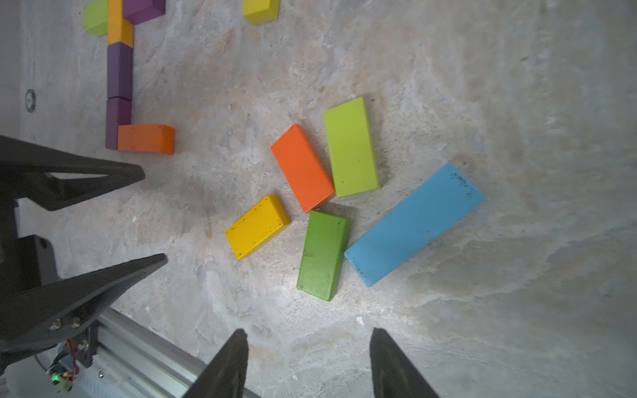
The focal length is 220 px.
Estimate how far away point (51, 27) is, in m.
0.387
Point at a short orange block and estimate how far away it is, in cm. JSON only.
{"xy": [293, 150], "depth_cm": 17.8}
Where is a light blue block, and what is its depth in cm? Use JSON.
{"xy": [448, 196], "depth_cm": 13.5}
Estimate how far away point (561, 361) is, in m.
0.127
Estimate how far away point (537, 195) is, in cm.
12.9
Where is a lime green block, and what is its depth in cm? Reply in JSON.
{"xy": [352, 158], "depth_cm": 15.9}
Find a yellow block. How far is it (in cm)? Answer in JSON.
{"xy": [264, 221], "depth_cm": 19.3}
